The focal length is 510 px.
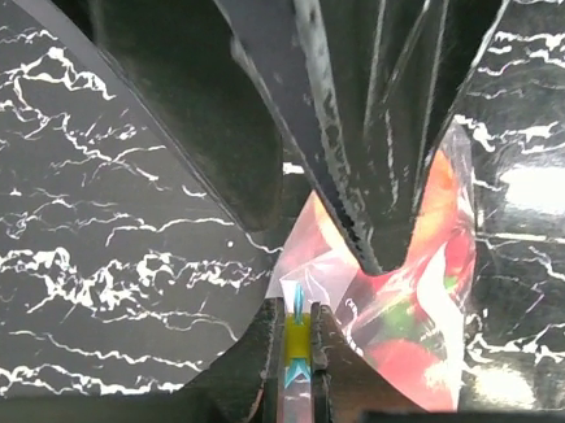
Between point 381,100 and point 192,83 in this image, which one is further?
point 192,83

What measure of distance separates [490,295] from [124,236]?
1.150 feet

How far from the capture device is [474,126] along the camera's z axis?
0.383 metres

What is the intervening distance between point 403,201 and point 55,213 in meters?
0.528

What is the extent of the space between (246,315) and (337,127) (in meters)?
0.396

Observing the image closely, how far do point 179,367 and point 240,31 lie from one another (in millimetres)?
458

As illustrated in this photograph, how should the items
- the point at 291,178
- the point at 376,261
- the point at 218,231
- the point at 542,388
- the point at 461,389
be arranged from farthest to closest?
the point at 218,231 > the point at 291,178 > the point at 461,389 > the point at 542,388 > the point at 376,261

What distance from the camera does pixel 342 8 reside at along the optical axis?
69mm

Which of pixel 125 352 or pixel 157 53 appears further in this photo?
pixel 125 352

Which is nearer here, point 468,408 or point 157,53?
point 157,53

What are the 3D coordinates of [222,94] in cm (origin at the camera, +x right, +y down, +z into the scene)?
(-1.4, -2.8, 12.5)

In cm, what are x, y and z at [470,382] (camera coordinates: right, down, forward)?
(14.5, 13.2, 37.5)

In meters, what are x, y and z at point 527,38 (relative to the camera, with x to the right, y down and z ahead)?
(0.180, -0.127, 0.370)

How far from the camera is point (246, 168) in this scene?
135 millimetres

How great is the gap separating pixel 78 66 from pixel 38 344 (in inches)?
12.01

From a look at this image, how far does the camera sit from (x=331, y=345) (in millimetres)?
110

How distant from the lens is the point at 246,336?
114 mm

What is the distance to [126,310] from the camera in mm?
515

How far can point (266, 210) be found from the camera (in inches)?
5.68

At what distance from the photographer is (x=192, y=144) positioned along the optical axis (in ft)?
0.398

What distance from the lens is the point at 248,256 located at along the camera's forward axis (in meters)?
0.459

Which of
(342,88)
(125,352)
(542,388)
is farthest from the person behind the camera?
(125,352)

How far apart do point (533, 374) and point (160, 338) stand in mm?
336
